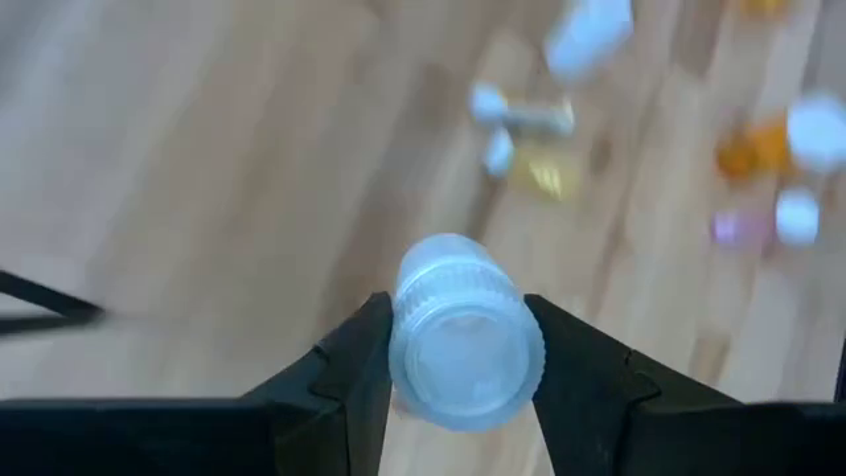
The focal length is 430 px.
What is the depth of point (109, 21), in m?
0.264
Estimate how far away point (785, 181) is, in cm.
35.6
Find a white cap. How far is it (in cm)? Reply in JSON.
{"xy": [797, 209], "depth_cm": 27.8}
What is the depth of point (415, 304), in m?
0.087
